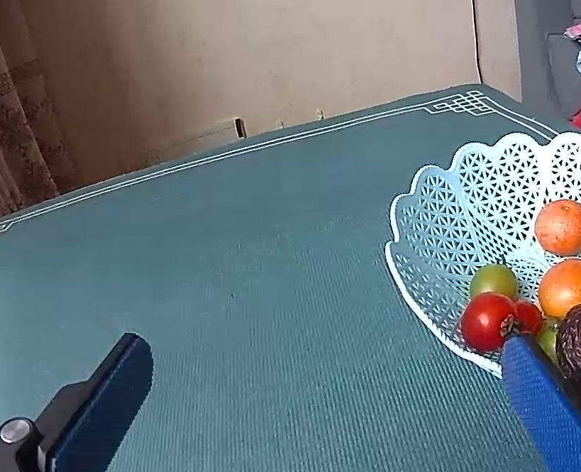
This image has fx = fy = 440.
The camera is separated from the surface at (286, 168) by 44.9 cm.
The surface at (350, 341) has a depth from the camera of 24.9 cm.
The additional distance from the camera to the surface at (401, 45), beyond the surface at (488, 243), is 113.1 cm.
